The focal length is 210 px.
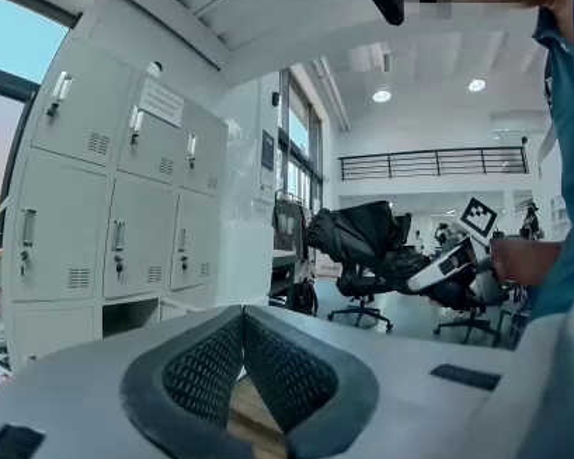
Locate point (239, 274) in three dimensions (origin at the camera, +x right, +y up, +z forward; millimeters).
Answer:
(-288, -283, 1285)

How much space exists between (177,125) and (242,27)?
1429 mm

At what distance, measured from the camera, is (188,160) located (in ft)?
2.942

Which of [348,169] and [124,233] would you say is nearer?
[124,233]

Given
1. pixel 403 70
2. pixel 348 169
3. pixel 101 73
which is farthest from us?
pixel 348 169

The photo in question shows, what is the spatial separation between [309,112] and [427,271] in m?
5.690

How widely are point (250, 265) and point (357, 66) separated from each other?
541.0 cm

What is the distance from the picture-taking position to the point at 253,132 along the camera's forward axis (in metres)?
2.271

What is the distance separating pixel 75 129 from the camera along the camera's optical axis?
1.368 feet

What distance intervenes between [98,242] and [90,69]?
0.634m

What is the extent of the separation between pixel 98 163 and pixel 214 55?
1656mm

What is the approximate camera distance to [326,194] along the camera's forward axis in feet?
19.025

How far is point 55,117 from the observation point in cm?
34.8

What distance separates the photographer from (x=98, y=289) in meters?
0.548

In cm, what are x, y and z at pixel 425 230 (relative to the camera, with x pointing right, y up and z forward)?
(409.7, -11.5, 599.1)

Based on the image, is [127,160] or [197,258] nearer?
[127,160]

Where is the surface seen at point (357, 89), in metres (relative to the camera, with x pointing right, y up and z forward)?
(2.086, 3.749, 5.117)

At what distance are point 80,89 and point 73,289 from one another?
27.23 inches

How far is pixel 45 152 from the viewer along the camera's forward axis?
0.345 meters

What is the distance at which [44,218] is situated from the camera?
1.213ft

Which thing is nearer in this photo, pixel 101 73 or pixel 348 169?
pixel 101 73

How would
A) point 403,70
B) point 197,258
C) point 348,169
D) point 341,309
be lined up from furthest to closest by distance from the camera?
point 348,169, point 403,70, point 341,309, point 197,258

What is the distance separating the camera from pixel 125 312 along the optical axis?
93.1cm
